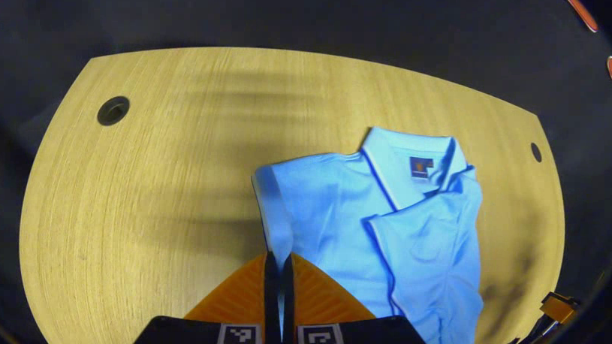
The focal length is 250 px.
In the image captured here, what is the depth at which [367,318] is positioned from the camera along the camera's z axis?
0.267 feet

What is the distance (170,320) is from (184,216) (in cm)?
19.4

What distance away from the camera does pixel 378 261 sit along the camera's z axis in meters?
0.247

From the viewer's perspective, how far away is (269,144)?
28.8 centimetres

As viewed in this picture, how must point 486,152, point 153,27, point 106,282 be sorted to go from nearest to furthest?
point 106,282, point 153,27, point 486,152

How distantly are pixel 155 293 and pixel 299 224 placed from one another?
0.622 feet

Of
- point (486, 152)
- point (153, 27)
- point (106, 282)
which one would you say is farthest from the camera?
point (486, 152)

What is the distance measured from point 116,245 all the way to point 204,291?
124mm

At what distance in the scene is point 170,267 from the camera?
21.4 centimetres

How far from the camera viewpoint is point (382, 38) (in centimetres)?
32.1

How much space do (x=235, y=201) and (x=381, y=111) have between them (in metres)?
0.252

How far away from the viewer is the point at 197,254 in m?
0.225

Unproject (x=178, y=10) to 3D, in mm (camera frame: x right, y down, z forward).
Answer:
(-171, -258, 226)

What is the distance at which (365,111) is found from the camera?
332 millimetres

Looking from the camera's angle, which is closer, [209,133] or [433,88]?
[209,133]

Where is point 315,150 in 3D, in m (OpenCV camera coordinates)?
(0.012, -0.030, 0.294)

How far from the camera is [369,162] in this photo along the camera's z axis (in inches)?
11.30

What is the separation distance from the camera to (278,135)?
295 mm

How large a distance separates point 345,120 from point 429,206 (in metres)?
0.171

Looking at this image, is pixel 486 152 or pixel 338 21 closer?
pixel 338 21

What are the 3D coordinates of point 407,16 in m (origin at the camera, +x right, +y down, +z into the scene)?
(0.160, -0.259, 0.263)

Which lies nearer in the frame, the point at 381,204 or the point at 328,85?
the point at 381,204

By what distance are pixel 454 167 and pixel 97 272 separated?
0.509 metres
